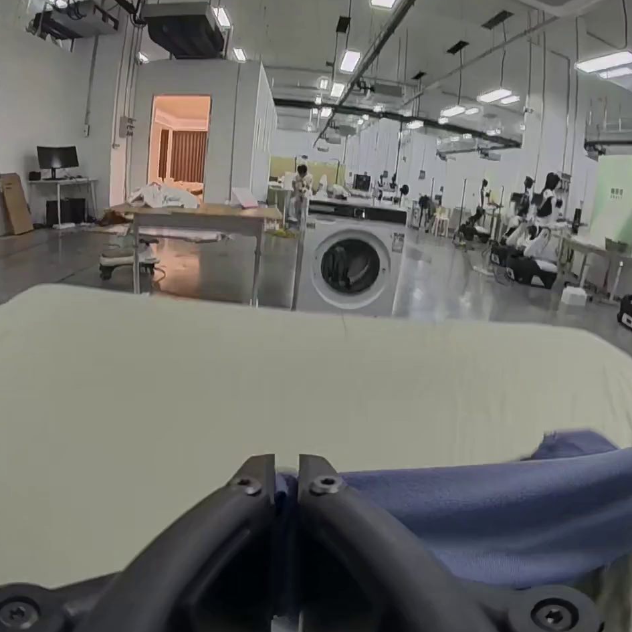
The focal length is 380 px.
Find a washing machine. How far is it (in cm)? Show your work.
Pixel: (354, 241)
Endpoints: (302, 253), (401, 260)
Apparent size = √((401 − 302)² + (260 − 253)²) = 99 px
True size ≈ 58.5 cm
Depth = focal length × true size ÷ apparent size = 380 × 58.5 ÷ 99 = 224.5 cm
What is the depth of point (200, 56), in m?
5.963
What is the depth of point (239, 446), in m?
0.533
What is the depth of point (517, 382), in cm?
76.8
